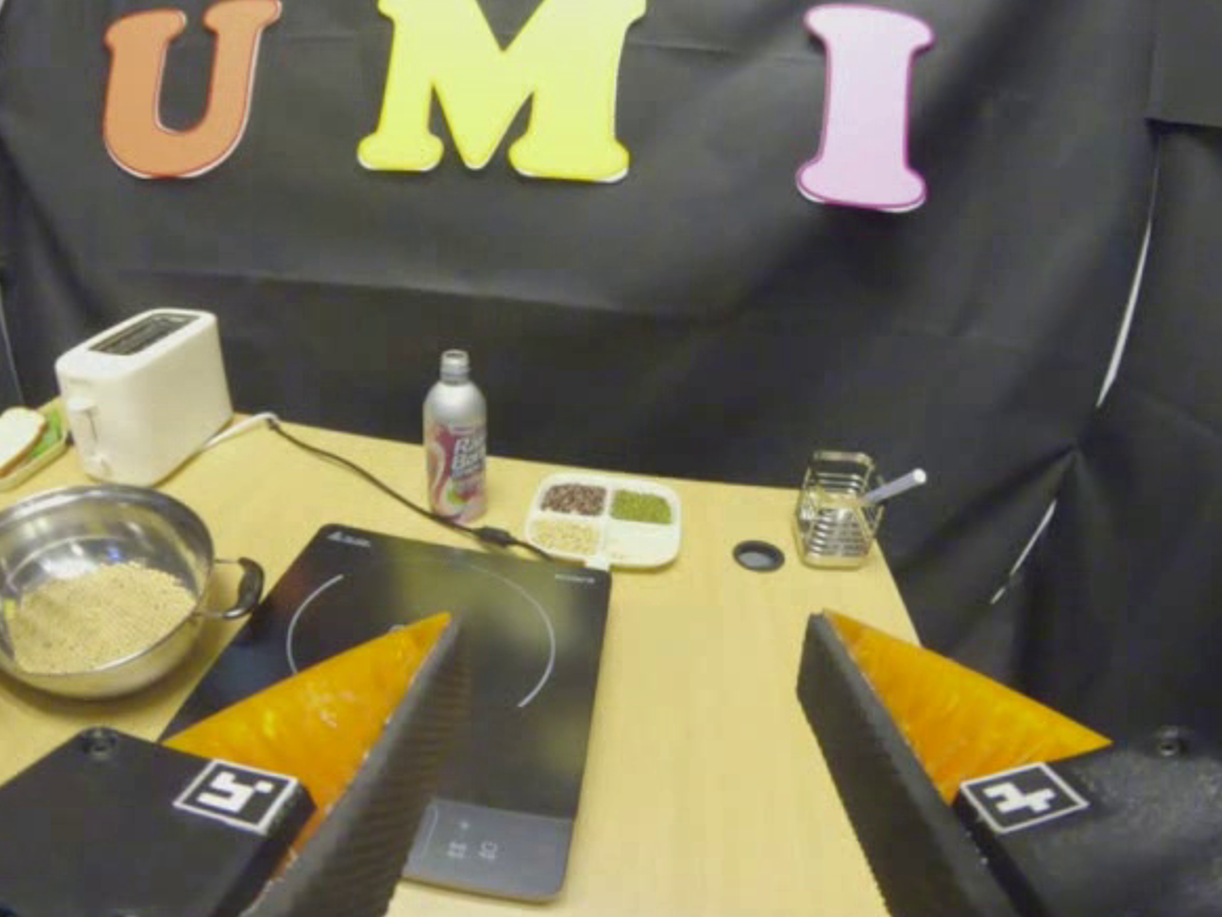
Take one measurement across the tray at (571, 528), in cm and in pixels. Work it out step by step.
True span: about 16.4 cm
Opposite edges: (531, 507), (680, 534)
Span in pixels = sqrt((680 - 531)^2 + (534 - 507)^2) = 151 px
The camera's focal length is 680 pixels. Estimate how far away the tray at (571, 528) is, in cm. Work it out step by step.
Depth = focal length * true span / span in pixels = 680 * 16.4 / 151 = 73.9 cm
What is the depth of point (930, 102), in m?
0.752
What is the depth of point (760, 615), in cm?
58.3
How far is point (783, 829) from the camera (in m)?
0.342
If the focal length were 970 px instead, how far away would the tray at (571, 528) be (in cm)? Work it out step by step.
Depth = focal length * true span / span in pixels = 970 * 16.4 / 151 = 105.4 cm
